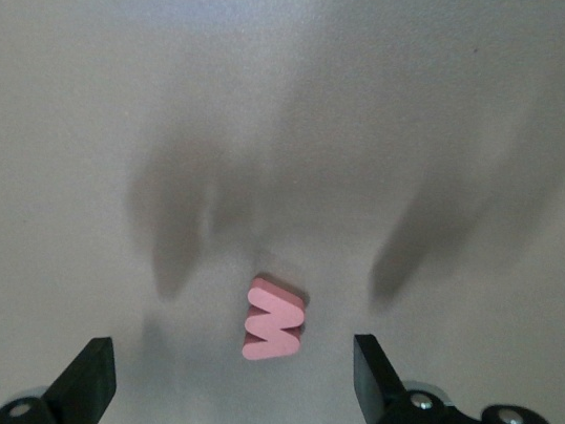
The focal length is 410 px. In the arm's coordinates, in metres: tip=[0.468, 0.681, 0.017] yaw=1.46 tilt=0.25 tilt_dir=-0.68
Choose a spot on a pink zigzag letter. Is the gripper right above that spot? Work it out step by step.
Pink zigzag letter: at (274, 320)
Where the gripper would land: (241, 319)
Gap right in the image: about 0.015 m
Gap up in the image: about 0.006 m
Image right, in the arm's axes = (cos(yaw), sin(yaw)) = (cos(1.46), sin(1.46)) = (0.111, 0.994)
Image up, in the arm's axes = (-sin(yaw), cos(yaw)) = (-0.994, 0.111)
Move = gap right * image right + gap up * image up = 0.015 * (0.111, 0.994) + 0.006 * (-0.994, 0.111) = (-0.004, 0.016) m
Target = tip + move = (0.468, 0.681) + (-0.004, 0.016) = (0.464, 0.697) m
Distance to move = sqrt((-0.004)^2 + 0.016^2) = 0.016 m
Lined up (within 0.02 m)? 0.016 < 0.02, so yes
